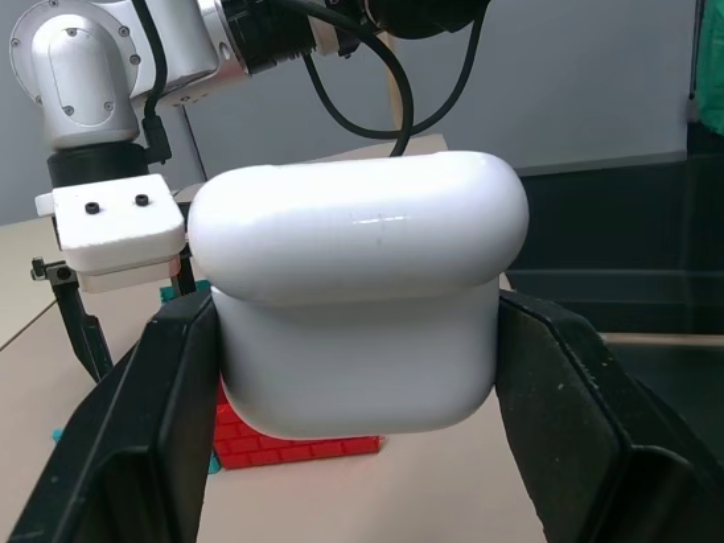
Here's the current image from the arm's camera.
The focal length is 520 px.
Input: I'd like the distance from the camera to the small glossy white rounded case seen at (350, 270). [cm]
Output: 7.6
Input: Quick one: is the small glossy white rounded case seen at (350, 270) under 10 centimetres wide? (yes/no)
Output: Yes.
